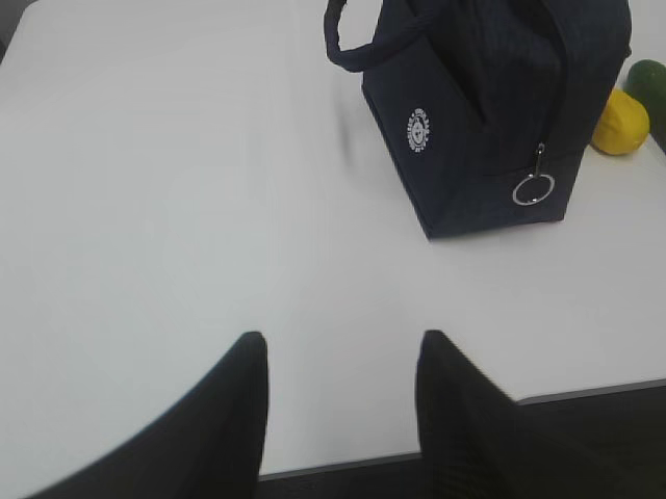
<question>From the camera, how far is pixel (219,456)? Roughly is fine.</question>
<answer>It's 0.08 metres away.</answer>
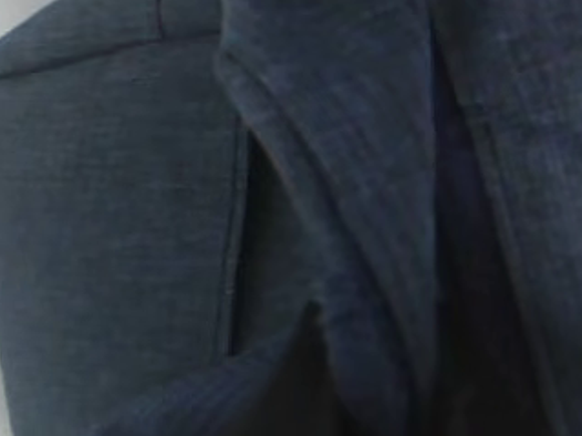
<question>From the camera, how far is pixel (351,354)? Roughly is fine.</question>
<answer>It's 0.09 metres away.</answer>
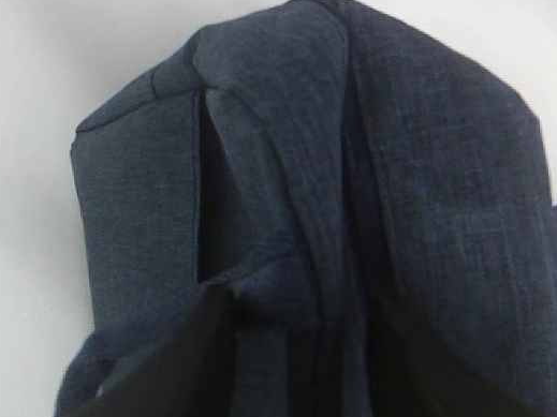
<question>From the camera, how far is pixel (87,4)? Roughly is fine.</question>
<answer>It's 0.27 metres away.</answer>
